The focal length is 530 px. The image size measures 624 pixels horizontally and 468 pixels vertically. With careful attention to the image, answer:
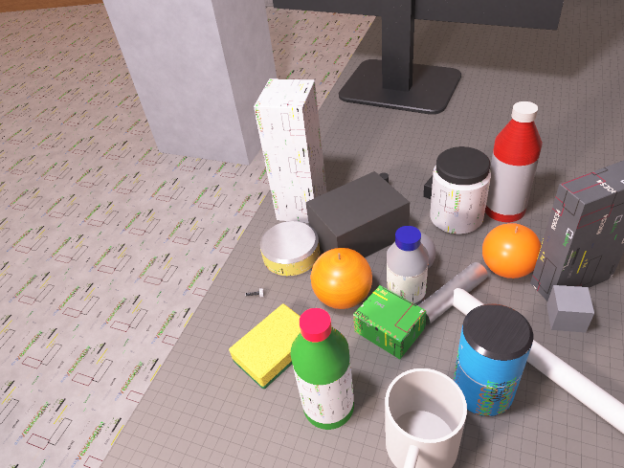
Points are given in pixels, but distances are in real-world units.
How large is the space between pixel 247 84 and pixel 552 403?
6.022ft

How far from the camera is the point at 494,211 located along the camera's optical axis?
0.785 m

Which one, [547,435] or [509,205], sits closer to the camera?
[547,435]

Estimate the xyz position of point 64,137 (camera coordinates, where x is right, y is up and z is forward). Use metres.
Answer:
(-1.249, 0.488, 2.632)

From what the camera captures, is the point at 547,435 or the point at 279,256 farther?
the point at 279,256

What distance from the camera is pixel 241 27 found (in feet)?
6.646

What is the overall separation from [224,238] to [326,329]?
1.546 m

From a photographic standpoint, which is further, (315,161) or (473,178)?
(315,161)

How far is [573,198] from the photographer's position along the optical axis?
0.570m

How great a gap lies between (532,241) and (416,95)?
0.471m

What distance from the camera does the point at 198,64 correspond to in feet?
6.590

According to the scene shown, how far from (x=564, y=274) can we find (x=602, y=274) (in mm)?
77

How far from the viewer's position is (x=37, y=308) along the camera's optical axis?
72.35 inches

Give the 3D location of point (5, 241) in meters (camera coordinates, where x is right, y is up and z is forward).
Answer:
(-1.243, -0.031, 2.110)

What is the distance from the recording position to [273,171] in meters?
0.769

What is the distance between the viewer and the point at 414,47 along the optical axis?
120.5 centimetres

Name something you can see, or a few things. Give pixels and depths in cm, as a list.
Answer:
- cube (569,308): 62.5 cm
- monitor (399,35): 98.2 cm
- bottle (408,265): 63.3 cm
- can (290,248): 74.5 cm

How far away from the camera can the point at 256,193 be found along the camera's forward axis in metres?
2.162
